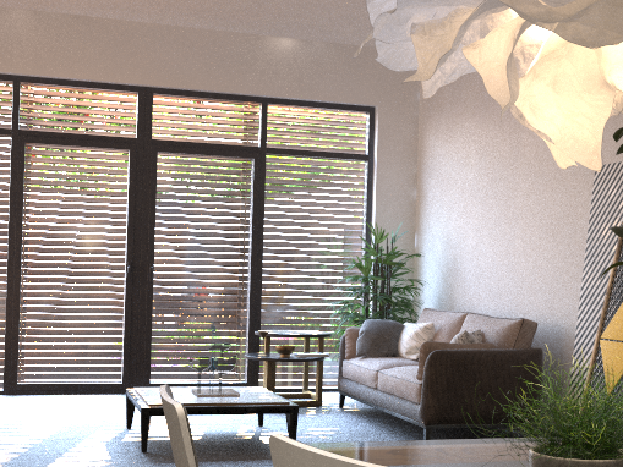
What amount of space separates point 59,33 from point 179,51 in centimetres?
108

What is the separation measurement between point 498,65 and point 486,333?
19.8 feet

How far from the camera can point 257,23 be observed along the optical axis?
9921 mm

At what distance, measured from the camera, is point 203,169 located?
10738 millimetres

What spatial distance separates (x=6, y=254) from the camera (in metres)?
10.3

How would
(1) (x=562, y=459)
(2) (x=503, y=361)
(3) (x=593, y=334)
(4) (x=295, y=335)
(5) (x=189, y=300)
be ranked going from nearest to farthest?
(1) (x=562, y=459)
(3) (x=593, y=334)
(2) (x=503, y=361)
(4) (x=295, y=335)
(5) (x=189, y=300)

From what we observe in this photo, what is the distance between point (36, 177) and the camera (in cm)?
1035

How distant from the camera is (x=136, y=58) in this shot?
10.4 meters

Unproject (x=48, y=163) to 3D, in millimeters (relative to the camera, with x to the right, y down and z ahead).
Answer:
(-2415, -645, 10383)

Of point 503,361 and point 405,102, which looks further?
point 405,102

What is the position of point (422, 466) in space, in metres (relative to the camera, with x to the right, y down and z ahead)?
(0.29, 0.60, 2.77)

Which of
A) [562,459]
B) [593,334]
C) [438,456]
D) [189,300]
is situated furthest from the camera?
[189,300]

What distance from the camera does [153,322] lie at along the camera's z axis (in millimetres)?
10579

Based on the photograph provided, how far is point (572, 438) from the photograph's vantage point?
2315 mm

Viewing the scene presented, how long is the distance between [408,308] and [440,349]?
3341mm

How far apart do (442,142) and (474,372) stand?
341cm

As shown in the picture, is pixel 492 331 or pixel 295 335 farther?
pixel 295 335

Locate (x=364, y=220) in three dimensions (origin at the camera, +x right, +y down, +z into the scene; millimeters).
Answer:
(543, -131, 11119)

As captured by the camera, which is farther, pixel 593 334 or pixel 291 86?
pixel 291 86

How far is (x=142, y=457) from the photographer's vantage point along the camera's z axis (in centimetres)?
694

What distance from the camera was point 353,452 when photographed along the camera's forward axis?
2.97m

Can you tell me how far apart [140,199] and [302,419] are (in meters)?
2.93

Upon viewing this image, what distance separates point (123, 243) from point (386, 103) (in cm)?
295
